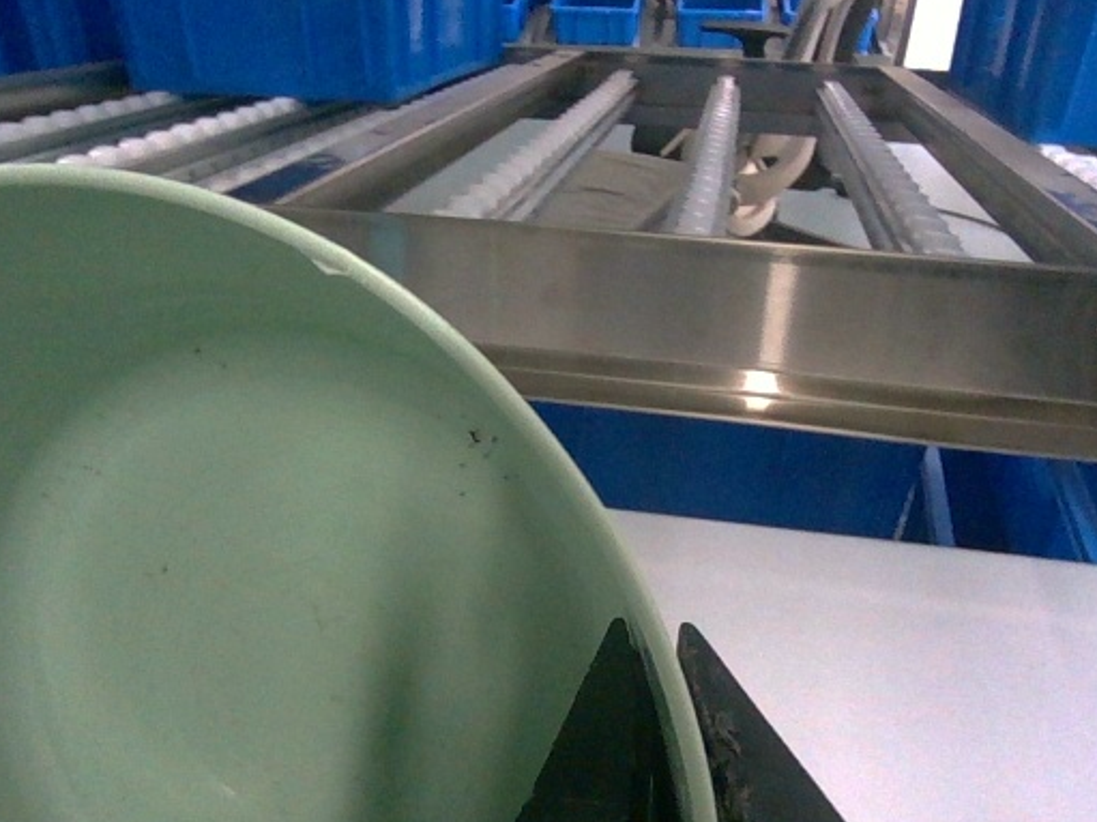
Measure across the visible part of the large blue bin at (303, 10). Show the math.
Actual size ≈ 47.9 cm
Opposite edges: (116, 10), (501, 10)
Size in pixels = 501 − 116 = 385 px
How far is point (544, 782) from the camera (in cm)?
7.1
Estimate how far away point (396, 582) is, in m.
0.113
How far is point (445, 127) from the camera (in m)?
0.740
